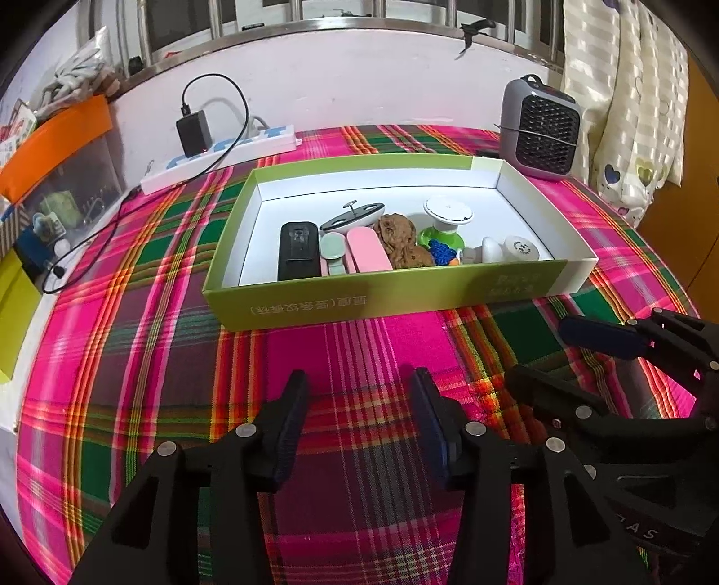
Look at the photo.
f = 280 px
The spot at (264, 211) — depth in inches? about 8.8 in
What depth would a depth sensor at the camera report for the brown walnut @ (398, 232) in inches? about 6.2 in
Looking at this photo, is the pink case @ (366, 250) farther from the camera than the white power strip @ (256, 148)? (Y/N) N
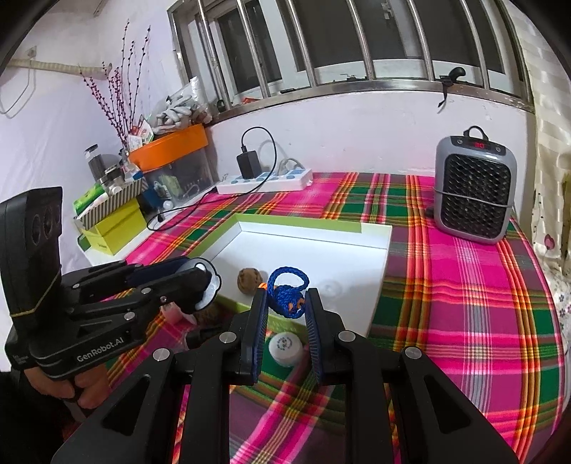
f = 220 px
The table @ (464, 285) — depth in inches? about 6.8 in
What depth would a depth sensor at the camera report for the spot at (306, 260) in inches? about 10.7 in
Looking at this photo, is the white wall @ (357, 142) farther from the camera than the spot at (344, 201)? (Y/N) Y
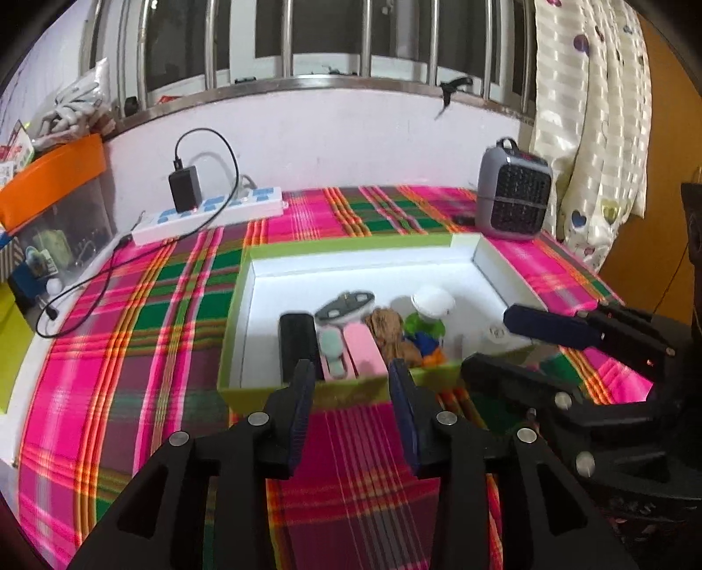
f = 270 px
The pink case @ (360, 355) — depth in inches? about 6.3 in
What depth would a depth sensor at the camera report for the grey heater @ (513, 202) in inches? about 11.7 in
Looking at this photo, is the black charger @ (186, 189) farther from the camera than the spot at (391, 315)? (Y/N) Y
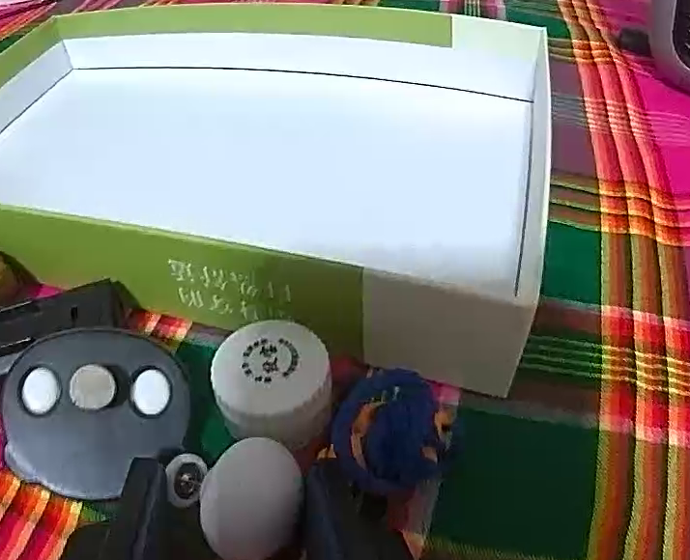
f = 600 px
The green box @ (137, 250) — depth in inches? about 5.6 in
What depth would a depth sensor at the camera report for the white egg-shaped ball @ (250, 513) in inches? about 4.2 in
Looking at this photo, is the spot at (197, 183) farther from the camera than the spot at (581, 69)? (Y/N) N
